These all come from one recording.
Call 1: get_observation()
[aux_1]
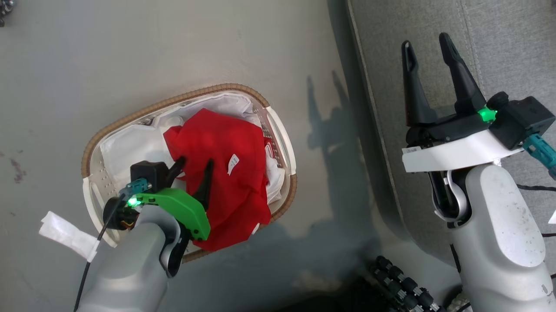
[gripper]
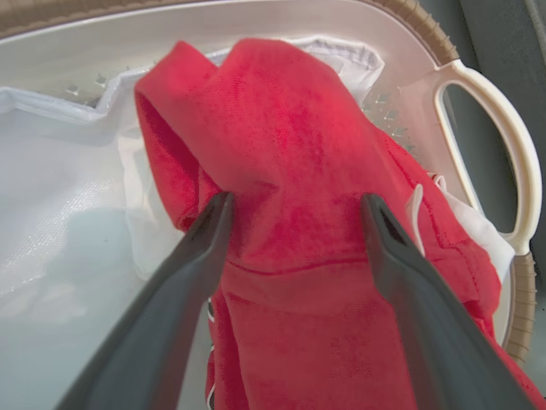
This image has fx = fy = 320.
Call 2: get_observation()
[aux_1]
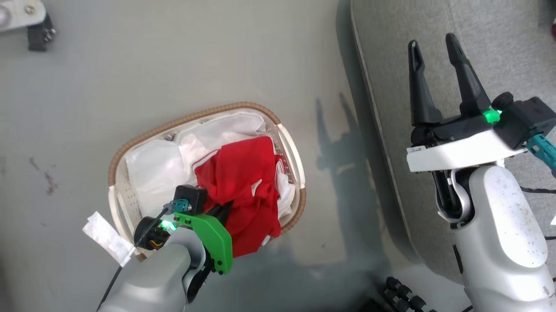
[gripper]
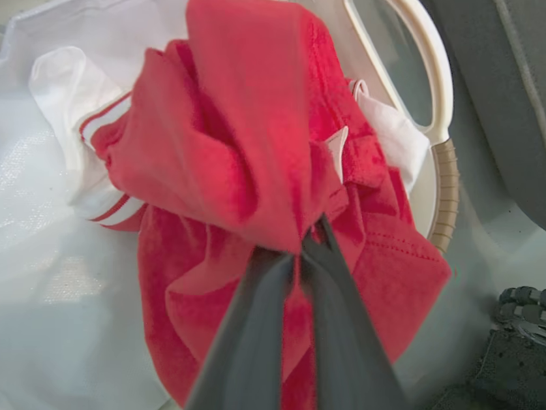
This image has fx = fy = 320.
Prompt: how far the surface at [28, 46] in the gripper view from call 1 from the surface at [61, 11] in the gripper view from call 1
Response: ~1.8 cm

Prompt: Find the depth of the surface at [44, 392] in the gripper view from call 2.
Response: ~17.8 cm

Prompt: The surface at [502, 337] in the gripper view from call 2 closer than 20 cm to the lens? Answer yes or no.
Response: no

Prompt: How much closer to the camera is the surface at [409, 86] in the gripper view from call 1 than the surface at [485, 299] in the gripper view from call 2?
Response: 23.3 cm

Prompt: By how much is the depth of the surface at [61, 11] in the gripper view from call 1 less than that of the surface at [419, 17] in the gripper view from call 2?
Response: 5.2 cm

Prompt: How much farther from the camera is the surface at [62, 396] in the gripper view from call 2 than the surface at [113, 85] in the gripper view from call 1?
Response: 3.7 cm

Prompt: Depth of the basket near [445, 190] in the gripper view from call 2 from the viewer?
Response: ~19.3 cm

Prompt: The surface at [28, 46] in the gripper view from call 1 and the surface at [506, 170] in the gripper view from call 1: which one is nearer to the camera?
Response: the surface at [28, 46] in the gripper view from call 1

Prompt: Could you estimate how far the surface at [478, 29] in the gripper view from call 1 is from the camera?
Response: ~32.5 cm

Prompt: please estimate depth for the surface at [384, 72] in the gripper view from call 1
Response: ~19.0 cm

